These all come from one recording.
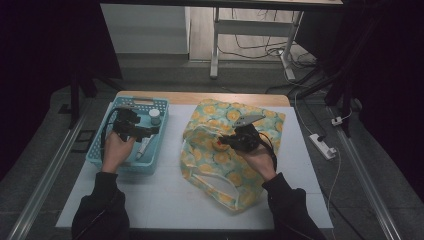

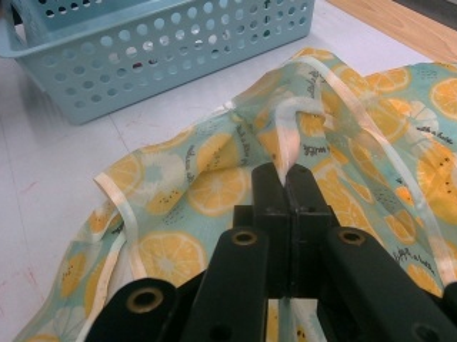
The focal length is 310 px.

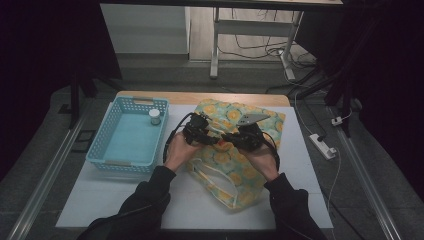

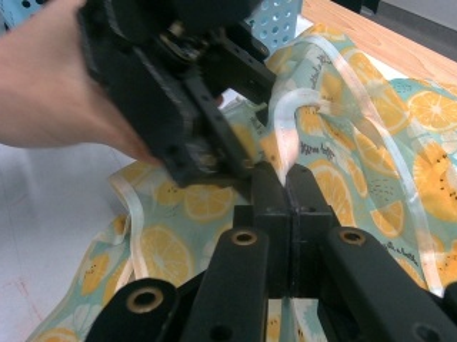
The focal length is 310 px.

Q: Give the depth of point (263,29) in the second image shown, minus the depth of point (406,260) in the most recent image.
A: 14.3 centimeters
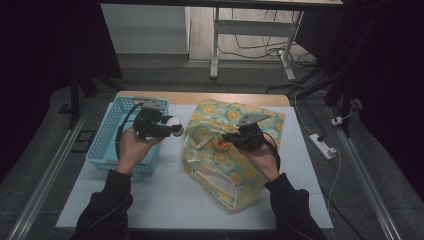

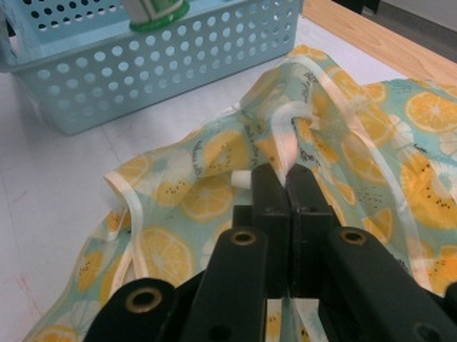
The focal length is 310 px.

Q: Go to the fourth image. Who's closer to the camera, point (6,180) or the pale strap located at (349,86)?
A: the pale strap located at (349,86)
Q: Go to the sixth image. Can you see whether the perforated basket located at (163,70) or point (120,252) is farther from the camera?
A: the perforated basket located at (163,70)
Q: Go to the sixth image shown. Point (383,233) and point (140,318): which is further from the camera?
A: point (383,233)
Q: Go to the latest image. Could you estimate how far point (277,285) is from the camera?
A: 8.0 centimeters
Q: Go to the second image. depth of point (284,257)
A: 8.1 centimeters
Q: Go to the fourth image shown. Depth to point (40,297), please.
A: 21.6 centimeters
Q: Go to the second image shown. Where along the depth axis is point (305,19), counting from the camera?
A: 32.7 centimeters
